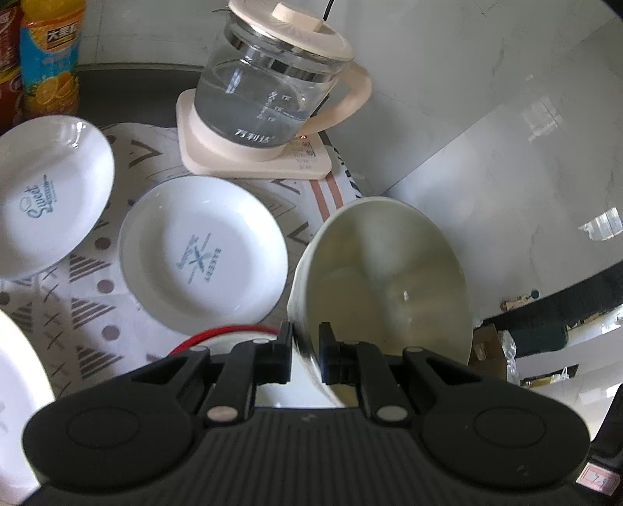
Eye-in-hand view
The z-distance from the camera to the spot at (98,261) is 9 inches.
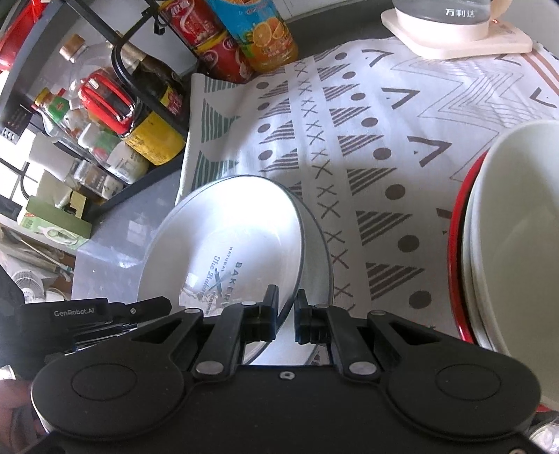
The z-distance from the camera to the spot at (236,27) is 11 inches.
